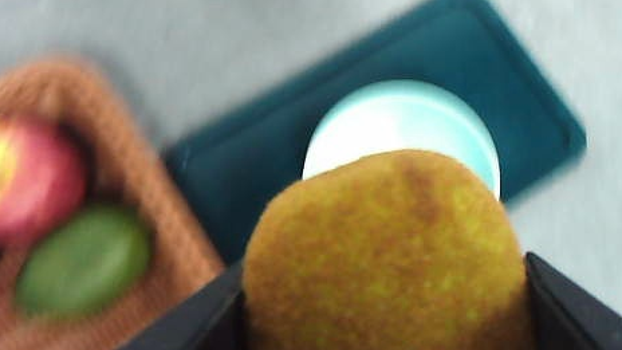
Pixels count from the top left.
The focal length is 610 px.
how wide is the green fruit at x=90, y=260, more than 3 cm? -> Yes
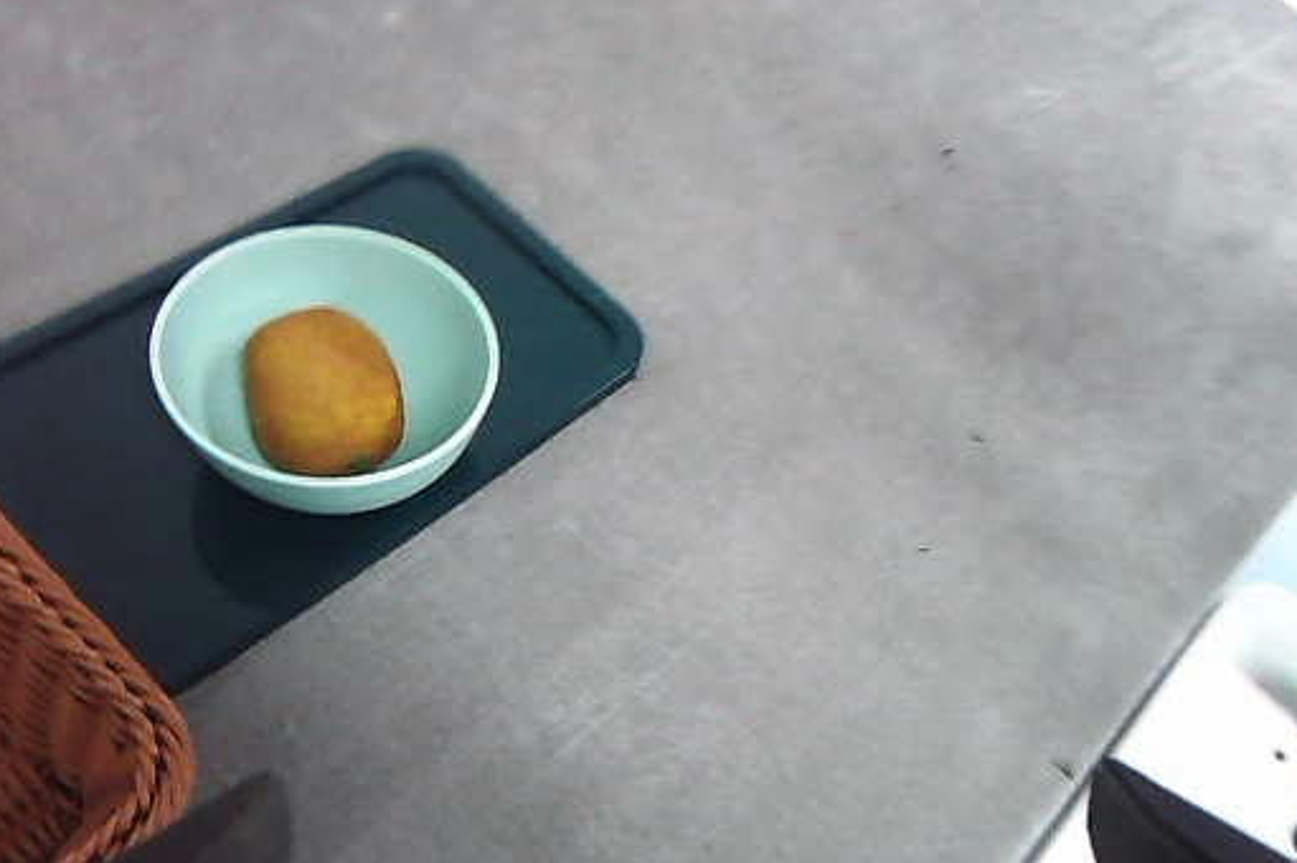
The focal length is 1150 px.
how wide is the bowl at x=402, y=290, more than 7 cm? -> Yes
